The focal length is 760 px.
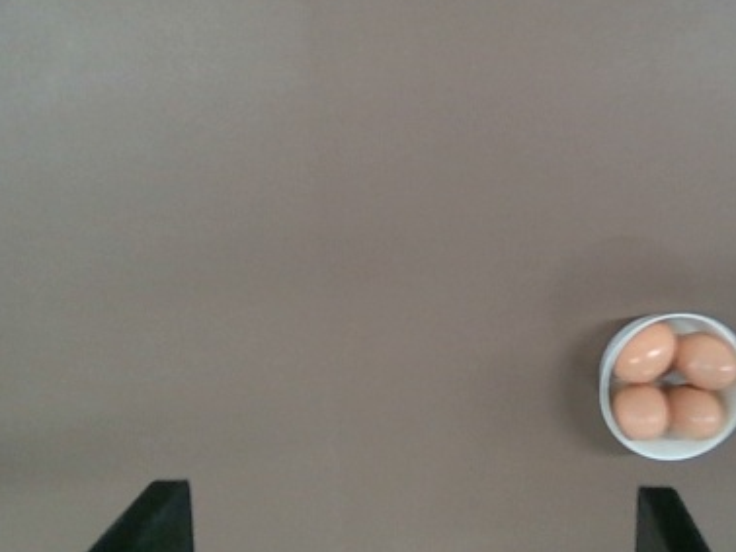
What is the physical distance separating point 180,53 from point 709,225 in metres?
0.44

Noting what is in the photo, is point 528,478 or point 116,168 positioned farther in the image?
point 528,478

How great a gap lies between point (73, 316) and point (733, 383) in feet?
1.73

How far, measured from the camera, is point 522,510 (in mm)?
642

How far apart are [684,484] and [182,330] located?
1.439ft

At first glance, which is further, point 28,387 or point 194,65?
point 28,387

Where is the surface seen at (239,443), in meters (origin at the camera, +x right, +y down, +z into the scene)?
(-0.101, 0.134, 0.636)

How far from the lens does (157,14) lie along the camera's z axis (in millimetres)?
571

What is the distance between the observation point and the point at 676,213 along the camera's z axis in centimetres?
58.7

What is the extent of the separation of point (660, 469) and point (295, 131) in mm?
415

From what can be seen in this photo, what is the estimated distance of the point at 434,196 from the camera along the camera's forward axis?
59.1 centimetres

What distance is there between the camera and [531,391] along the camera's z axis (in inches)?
24.43

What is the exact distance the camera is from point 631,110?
1.875ft

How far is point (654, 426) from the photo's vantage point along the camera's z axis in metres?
0.57

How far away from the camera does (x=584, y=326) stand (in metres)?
0.61

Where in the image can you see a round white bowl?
[608,385]

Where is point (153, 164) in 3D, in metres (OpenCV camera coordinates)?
(-0.161, -0.085, 0.594)
